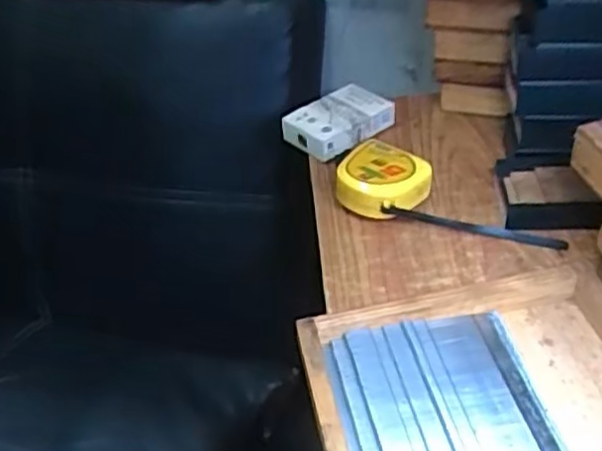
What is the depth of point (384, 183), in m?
0.522
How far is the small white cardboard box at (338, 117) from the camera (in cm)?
62.0
